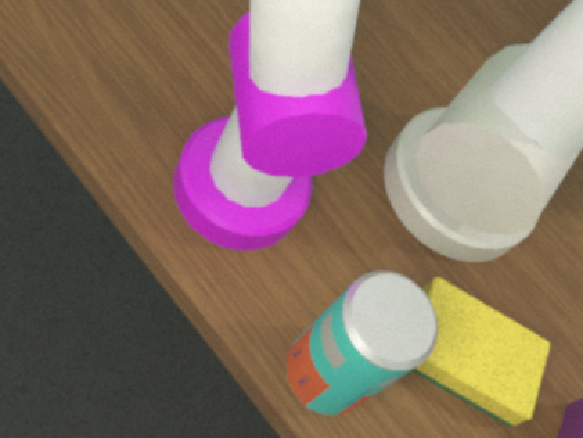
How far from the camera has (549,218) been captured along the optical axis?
2.523 ft

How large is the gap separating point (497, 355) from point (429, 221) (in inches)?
4.70

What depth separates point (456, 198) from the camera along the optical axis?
0.663 meters

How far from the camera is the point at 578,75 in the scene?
0.544 m

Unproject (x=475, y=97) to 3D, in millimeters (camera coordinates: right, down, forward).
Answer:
(142, -93, 632)

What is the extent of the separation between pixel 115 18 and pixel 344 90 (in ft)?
0.928

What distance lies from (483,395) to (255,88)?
0.298m

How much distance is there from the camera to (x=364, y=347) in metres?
0.511

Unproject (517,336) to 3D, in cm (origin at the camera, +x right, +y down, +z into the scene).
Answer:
(18.0, 9.3, 66.2)

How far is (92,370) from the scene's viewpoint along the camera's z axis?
128.0 cm

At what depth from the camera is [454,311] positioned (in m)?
0.654

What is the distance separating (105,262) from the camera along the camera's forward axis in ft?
4.472

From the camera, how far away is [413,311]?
0.532 m

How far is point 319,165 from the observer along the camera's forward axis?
0.556 m

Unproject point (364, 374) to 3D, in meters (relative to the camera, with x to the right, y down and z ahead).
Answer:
(0.047, 0.098, 0.529)

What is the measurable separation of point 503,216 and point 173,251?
0.256 m
